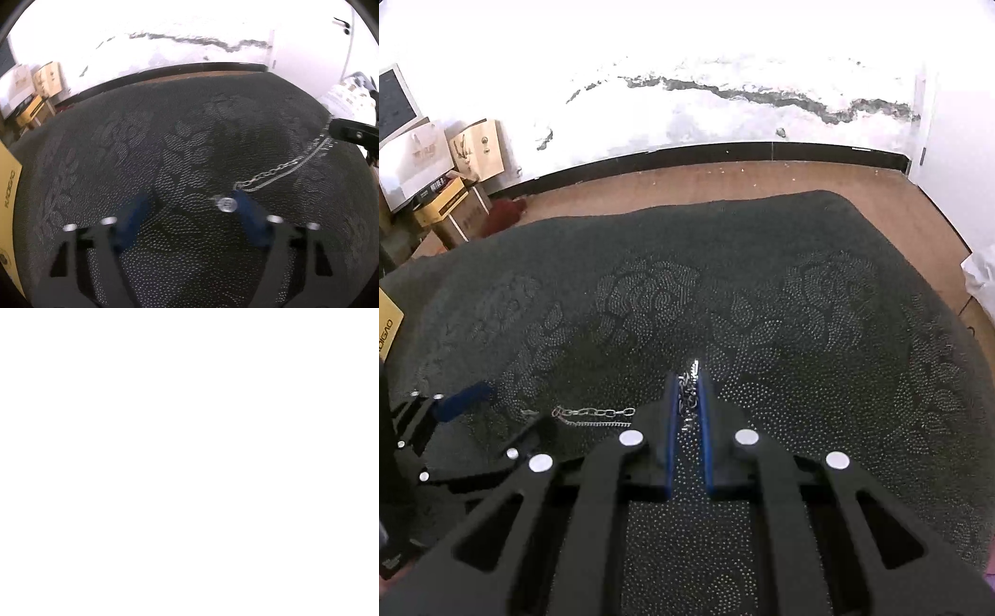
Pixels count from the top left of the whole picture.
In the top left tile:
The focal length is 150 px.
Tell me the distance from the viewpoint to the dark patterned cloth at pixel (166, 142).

159 mm

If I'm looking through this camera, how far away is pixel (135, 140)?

163 mm

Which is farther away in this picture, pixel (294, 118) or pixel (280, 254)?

Pixel (294, 118)

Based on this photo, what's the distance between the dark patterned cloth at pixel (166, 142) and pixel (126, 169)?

53 mm

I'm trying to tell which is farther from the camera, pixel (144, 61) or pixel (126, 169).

Pixel (144, 61)

